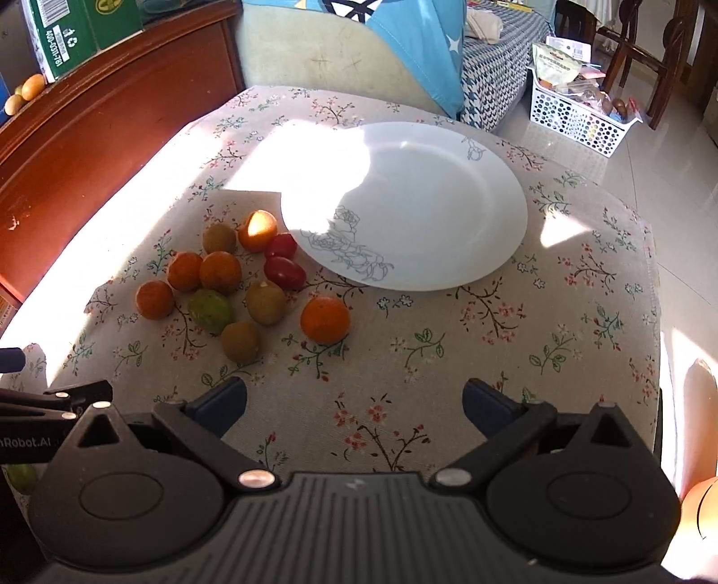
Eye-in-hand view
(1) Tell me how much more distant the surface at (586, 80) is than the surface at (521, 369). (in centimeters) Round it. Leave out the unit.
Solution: 54
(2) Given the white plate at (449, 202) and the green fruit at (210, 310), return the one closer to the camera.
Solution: green fruit
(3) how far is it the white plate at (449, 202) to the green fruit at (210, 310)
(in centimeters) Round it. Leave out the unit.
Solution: 20
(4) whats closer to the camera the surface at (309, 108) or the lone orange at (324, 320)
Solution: lone orange at (324, 320)
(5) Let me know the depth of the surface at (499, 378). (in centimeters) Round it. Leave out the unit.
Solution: 19
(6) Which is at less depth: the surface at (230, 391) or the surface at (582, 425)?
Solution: surface at (582, 425)
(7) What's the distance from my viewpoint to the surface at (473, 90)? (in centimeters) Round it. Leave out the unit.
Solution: 38
